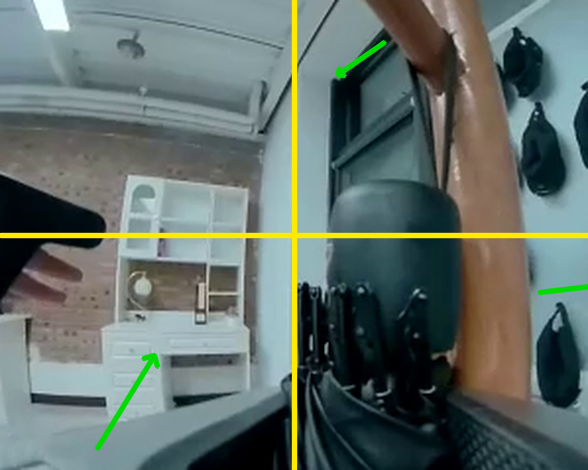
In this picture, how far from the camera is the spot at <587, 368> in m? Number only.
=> 0.5
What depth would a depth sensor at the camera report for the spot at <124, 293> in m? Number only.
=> 2.4
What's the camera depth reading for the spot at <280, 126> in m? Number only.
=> 2.5
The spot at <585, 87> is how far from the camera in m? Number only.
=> 0.5
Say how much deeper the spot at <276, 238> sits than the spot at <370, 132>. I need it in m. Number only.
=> 0.7
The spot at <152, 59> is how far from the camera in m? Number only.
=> 2.4
